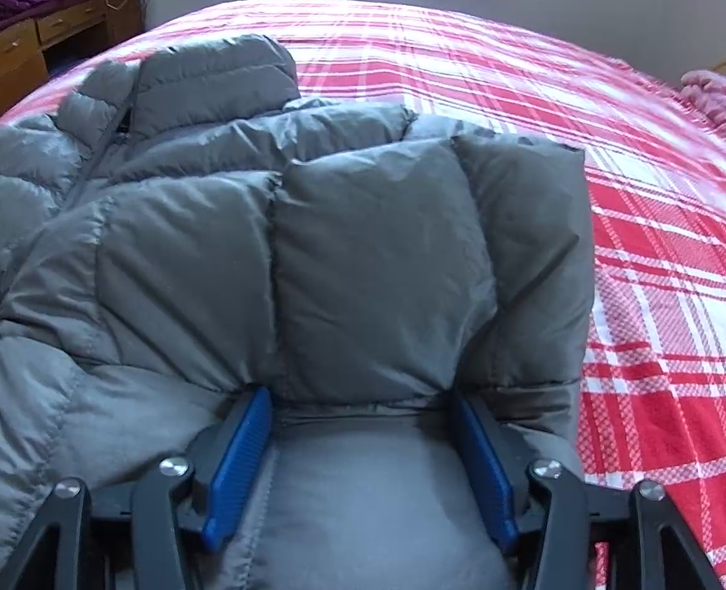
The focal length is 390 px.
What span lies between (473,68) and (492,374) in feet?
1.339

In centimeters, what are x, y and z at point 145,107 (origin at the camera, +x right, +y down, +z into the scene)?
(-13.1, -11.4, 18.6)

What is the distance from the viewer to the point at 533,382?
0.097m

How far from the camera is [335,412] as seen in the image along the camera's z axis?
0.346ft

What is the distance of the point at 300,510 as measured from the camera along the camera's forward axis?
7.8 centimetres

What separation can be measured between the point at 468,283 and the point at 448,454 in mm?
47

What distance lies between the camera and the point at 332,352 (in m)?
0.105

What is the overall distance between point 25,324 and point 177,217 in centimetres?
7.4

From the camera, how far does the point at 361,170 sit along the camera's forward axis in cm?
11.7

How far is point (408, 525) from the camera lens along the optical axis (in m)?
0.073

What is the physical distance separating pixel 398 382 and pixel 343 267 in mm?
35

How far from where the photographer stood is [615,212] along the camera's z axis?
0.203 m

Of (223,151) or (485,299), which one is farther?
(223,151)

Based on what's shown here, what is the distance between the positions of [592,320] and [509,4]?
1.868 m

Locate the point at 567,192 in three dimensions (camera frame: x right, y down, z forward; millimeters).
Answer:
(70, -35, 114)

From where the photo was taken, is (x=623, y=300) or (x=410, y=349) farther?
(x=623, y=300)

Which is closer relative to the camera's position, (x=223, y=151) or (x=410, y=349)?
(x=410, y=349)

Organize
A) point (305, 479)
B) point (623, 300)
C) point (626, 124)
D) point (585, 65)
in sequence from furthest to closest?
point (585, 65) > point (626, 124) > point (623, 300) > point (305, 479)

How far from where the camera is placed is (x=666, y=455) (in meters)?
0.103

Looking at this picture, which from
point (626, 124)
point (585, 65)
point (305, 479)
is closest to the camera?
point (305, 479)

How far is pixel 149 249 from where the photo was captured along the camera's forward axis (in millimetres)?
110

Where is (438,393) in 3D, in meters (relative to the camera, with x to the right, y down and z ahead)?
(0.021, 0.028, 0.105)

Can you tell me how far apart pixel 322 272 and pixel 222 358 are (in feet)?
0.127
